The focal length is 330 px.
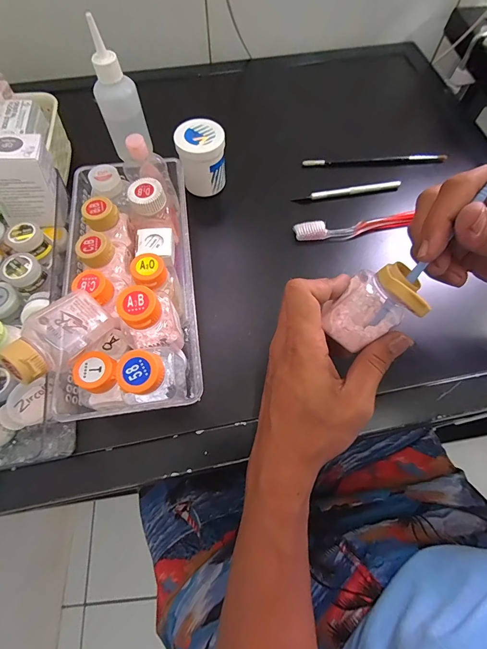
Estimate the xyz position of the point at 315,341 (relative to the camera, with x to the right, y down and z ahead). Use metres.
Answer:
(0.050, 0.012, 0.228)

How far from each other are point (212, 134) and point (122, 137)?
0.115 meters

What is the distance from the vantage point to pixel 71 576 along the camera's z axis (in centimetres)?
76.3

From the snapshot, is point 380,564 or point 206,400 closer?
point 380,564

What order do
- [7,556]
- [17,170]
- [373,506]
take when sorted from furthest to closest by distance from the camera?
[7,556]
[373,506]
[17,170]

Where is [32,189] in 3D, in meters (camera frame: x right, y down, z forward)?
(-0.203, -0.129, 0.313)

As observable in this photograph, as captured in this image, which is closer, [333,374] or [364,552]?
[333,374]

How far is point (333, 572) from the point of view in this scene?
33.0 cm

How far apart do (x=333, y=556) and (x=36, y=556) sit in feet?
2.309

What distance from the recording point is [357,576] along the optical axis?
0.306 meters

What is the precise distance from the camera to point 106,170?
1.071 feet

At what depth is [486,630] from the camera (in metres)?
0.220

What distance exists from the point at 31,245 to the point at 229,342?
40.4cm

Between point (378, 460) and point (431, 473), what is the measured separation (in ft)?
0.202

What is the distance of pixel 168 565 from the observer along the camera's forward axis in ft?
1.262

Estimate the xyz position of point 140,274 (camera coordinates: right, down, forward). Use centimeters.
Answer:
(-8.7, -4.2, 27.6)

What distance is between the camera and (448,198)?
0.670 feet

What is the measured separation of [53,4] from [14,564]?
38.59 inches

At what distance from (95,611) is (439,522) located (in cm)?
82.8

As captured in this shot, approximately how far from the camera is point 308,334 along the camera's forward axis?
0.228m

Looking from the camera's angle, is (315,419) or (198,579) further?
(198,579)

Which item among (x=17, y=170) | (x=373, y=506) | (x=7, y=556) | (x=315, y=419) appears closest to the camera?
(x=315, y=419)

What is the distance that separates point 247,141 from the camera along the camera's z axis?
0.575 m
